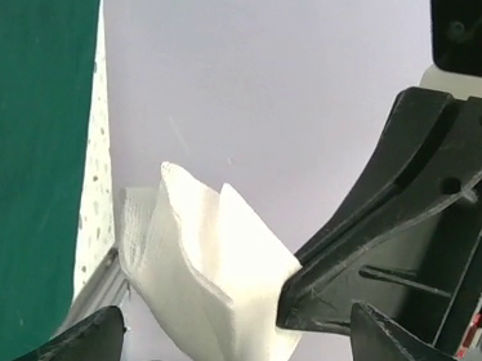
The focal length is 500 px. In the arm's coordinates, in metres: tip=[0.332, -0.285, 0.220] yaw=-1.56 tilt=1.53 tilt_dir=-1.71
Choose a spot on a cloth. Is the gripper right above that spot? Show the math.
Cloth: pixel (209, 268)
Spot straight below the gripper: (237, 309)
Error right in the image ≈ 0.004 m
Error up in the image ≈ 0.018 m
Image right, in the arm's axes = (cos(yaw), sin(yaw)) = (cos(-1.56), sin(-1.56)) = (0.011, -1.000)
Image up, in the arm's axes = (-sin(yaw), cos(yaw)) = (1.000, 0.011)
Move = error right × image right + error up × image up = 0.004 × (0.011, -1.000) + 0.018 × (1.000, 0.011) = (0.018, -0.004) m
Goal = tip + move = (0.332, -0.285) + (0.018, -0.004) = (0.350, -0.289) m
Distance to move = √(0.018² + (-0.004)²) = 0.018 m
Lined up (within 0.02 m)? 0.018 < 0.02, so yes
